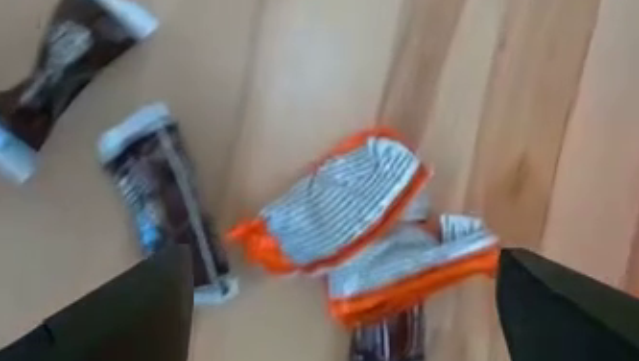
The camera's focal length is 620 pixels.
Need the farther of the spot at pixel (x=563, y=242) and the spot at pixel (x=307, y=246) from the camera. Answer: the spot at pixel (x=563, y=242)
What's the distance from my viewpoint to the spot at pixel (x=348, y=223)? (Unit: m) Answer: ~0.227 meters
Looking at this photo, would you say the spot at pixel (x=497, y=120) is nearer to the camera than the spot at pixel (x=10, y=24)? Answer: nope
how far between the spot at pixel (x=60, y=346) and the spot at pixel (x=307, y=246)
(Unit: m) Answer: ~0.157 meters
ok so the spot at pixel (x=56, y=262) and the spot at pixel (x=60, y=346), which one is further away from the camera in this shot Answer: the spot at pixel (x=56, y=262)
